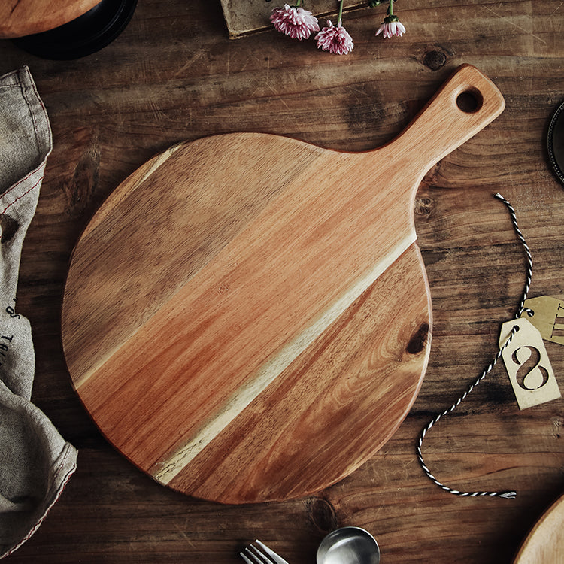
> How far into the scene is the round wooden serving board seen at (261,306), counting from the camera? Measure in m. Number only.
0.537
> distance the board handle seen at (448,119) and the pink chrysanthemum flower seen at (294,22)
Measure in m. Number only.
0.134
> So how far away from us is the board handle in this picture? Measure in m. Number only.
0.547
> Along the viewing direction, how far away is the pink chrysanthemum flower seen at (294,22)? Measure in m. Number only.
0.538
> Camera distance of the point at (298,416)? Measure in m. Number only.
0.531
